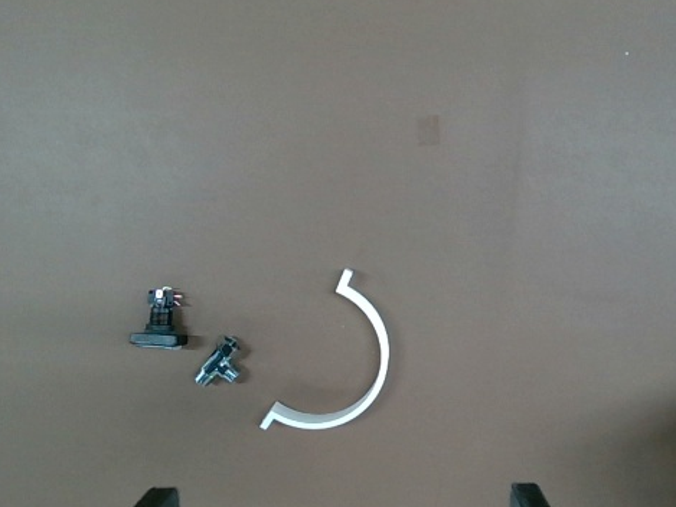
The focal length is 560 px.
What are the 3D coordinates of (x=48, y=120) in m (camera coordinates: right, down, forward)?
(-0.304, -0.139, 0.621)

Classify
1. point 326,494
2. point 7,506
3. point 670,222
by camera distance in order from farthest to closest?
point 7,506 > point 326,494 > point 670,222

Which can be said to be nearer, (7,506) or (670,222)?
(670,222)

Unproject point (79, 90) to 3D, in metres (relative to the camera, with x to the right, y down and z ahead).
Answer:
(-0.268, -0.170, 0.615)

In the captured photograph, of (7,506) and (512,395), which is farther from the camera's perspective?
(7,506)

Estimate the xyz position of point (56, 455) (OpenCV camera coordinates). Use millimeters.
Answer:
(-317, 230, 642)

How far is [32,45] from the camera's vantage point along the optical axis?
24.31 inches

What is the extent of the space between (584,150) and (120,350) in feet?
1.77

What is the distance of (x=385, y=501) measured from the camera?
0.60 metres

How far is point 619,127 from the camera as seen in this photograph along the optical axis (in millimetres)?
555

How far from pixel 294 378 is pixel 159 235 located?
21.1cm

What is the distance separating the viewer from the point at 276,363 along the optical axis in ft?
2.00

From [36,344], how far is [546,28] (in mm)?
639

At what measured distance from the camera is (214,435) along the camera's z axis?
2.037 feet

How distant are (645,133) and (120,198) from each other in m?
0.55

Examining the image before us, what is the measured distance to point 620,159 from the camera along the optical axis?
0.56 m

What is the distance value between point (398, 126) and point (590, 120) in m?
0.20

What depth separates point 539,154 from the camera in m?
0.56

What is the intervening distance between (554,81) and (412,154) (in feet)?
0.53

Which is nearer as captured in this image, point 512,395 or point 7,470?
point 512,395

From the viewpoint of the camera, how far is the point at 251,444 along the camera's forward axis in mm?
617

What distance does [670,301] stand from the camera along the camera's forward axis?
0.56 metres

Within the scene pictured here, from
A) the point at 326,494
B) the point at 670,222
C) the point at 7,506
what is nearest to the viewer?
the point at 670,222
